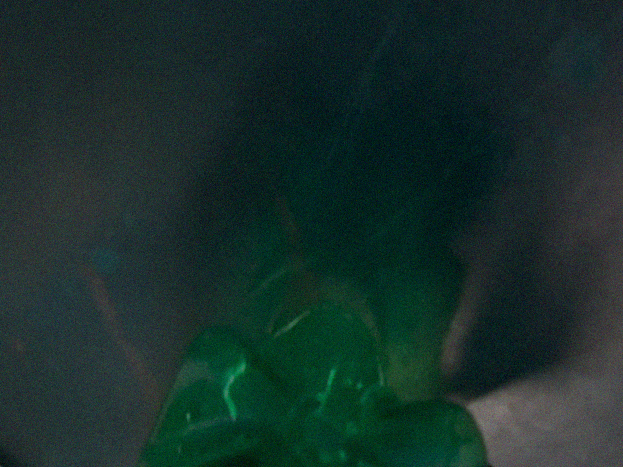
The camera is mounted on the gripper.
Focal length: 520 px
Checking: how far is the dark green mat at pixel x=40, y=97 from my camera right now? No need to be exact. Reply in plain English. From the viewpoint of this photo, the dark green mat at pixel x=40, y=97 is 10 centimeters away.
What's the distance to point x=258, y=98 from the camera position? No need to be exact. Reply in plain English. The distance between the lens and point x=258, y=98 is 9 centimeters.
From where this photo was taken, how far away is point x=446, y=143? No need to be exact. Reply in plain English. Point x=446, y=143 has a depth from the camera of 9 centimeters.
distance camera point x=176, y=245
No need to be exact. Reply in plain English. Point x=176, y=245 appears at a camera distance of 11 centimeters.
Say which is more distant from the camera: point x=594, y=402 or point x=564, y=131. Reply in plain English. Between point x=594, y=402 and point x=564, y=131, the one lying at greater depth is point x=594, y=402.
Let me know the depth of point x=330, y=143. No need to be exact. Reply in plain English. Point x=330, y=143 is at a depth of 10 centimeters.
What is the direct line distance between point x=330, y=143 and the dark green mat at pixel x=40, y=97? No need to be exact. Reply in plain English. distance from point x=330, y=143 to the dark green mat at pixel x=40, y=97 is roughly 6 centimeters
